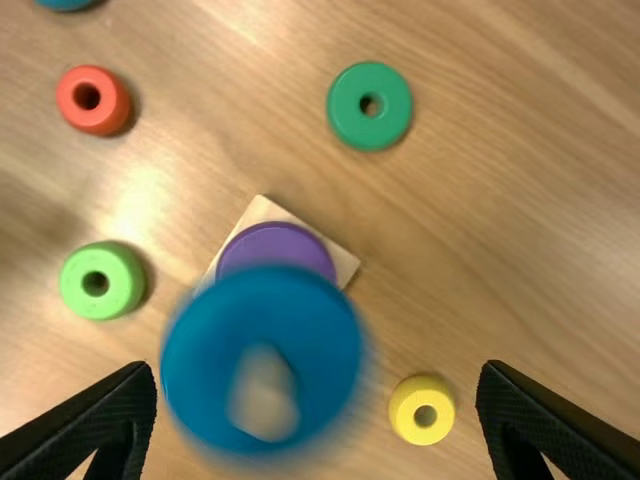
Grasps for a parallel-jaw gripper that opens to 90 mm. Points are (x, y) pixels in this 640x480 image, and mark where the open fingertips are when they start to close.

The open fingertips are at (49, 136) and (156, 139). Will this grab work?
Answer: No

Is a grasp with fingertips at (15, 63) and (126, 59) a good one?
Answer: No

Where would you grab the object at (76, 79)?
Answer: [[78, 147], [121, 60]]

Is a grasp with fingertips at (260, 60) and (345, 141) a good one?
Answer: No

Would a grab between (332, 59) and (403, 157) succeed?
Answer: Yes

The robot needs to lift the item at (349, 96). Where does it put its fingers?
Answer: [[322, 71], [408, 148]]

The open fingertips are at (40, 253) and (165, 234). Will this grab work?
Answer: No

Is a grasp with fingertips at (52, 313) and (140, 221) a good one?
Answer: Yes

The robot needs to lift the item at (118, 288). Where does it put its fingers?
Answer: [[85, 228], [132, 327]]

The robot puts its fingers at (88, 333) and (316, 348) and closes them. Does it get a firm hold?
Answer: No

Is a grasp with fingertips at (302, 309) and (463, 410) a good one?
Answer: No

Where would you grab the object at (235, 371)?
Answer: [[155, 335], [378, 357]]

